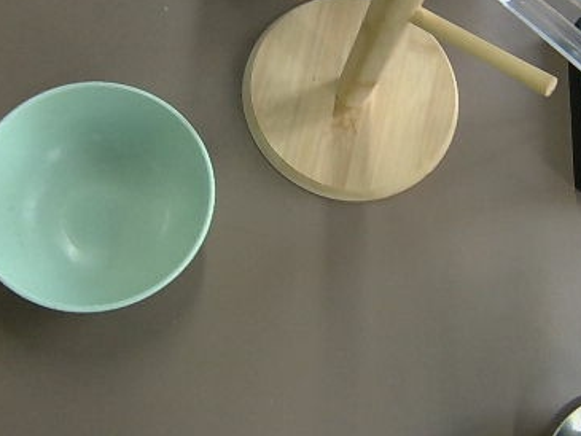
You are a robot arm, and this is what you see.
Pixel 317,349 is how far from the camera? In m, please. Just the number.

0.467

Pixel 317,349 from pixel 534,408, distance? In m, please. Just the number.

0.145

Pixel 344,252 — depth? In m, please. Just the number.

0.482

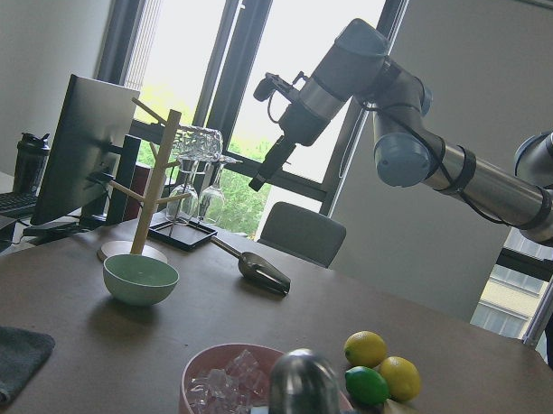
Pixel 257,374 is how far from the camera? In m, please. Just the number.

0.532

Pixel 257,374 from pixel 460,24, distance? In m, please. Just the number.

2.218

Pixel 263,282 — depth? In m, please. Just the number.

1.012

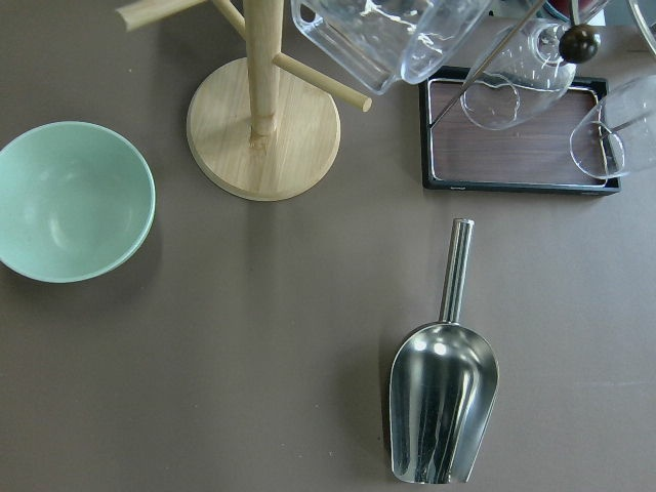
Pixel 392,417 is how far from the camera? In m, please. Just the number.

0.417

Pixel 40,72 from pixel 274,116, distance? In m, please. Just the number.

0.233

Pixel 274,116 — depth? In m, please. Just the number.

0.431

